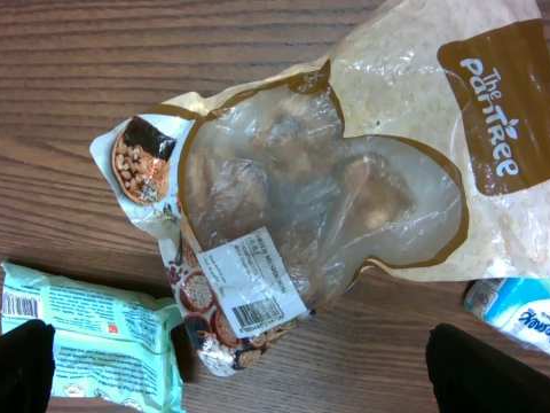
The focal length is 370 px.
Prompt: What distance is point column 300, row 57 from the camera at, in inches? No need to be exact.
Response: Roughly 8 inches from the viewpoint.

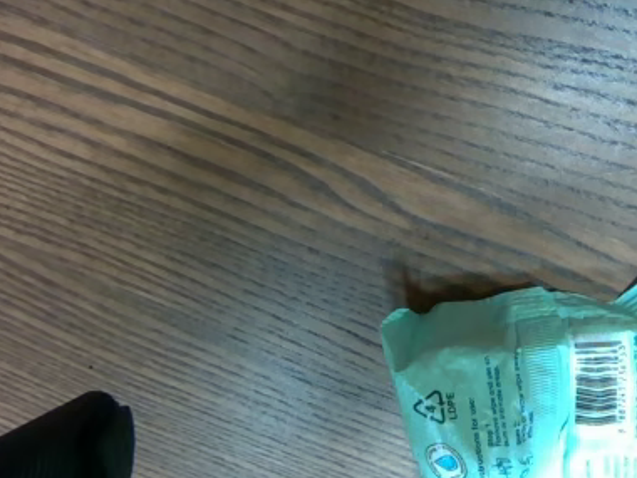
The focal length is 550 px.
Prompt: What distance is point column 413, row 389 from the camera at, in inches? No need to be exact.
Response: Roughly 6 inches from the viewpoint.

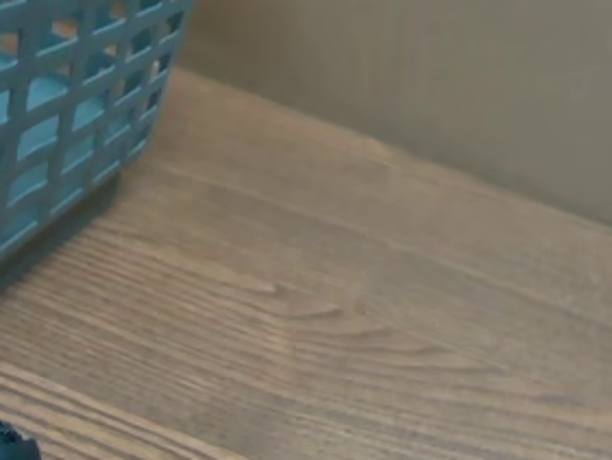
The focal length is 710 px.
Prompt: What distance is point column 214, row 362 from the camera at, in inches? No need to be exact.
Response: Roughly 14 inches from the viewpoint.

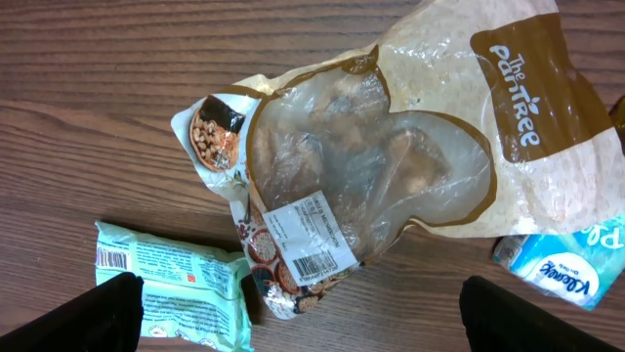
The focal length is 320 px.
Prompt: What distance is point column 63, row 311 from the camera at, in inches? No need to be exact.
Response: Roughly 3 inches from the viewpoint.

